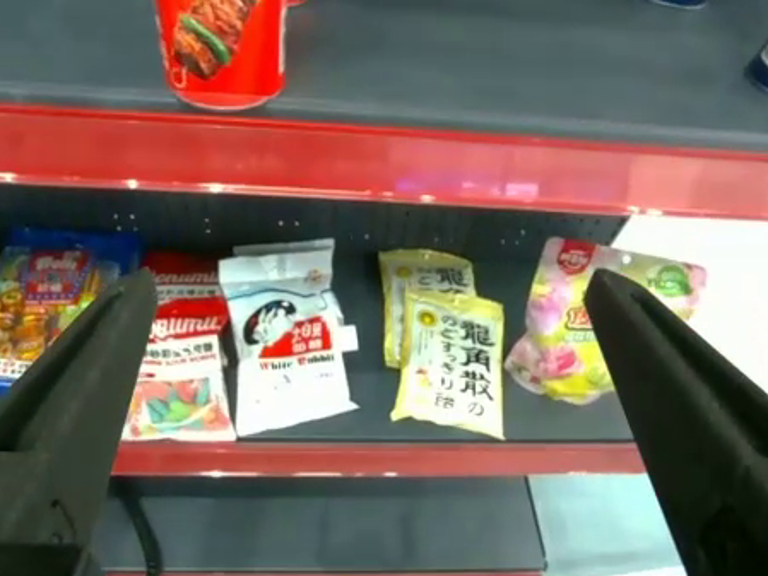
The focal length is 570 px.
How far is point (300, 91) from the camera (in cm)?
31.4
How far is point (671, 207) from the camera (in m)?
0.347
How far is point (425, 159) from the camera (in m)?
0.314
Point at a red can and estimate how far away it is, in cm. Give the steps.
Position in the image: (221, 35)
Endpoints: (163, 55), (283, 55)
Span in pixels = 283 - 163 = 120 px
Real span ≈ 6.0 cm
Distance from the camera = focal length * real span / span in pixels = 570 * 6.0 / 120 = 28.5 cm
